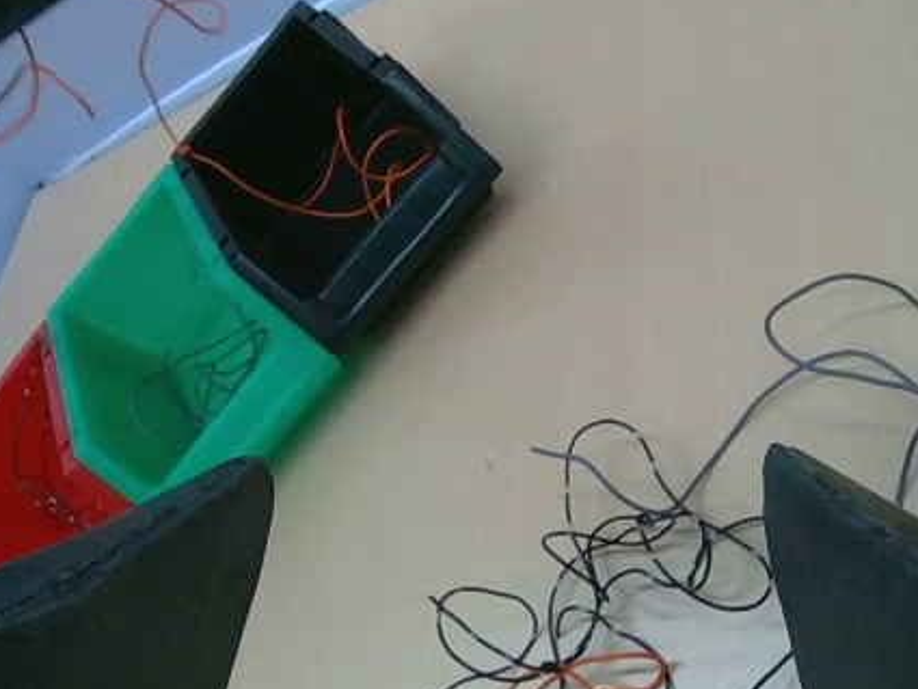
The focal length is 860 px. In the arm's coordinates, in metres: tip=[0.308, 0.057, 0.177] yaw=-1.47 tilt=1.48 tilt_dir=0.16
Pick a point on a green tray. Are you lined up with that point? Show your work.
Green tray: at (186, 374)
Spot straight below the gripper: (822, 658)
Gap right in the image ≈ -0.351 m
Gap up in the image ≈ 0.218 m
Image right, in the arm's axes = (cos(yaw), sin(yaw)) = (cos(-1.47), sin(-1.47)) = (0.101, -0.995)
Image up, in the arm's axes = (-sin(yaw), cos(yaw)) = (0.995, 0.101)
Move = gap right × image right + gap up × image up = -0.351 × (0.101, -0.995) + 0.218 × (0.995, 0.101) = (0.181, 0.371) m
Target = tip + move = (0.308, 0.057) + (0.181, 0.371) = (0.489, 0.428) m
Length of the move = √(0.181² + 0.371²) = 0.413 m
Lined up (within 0.02 m)? 0.413 ≥ 0.02, so no
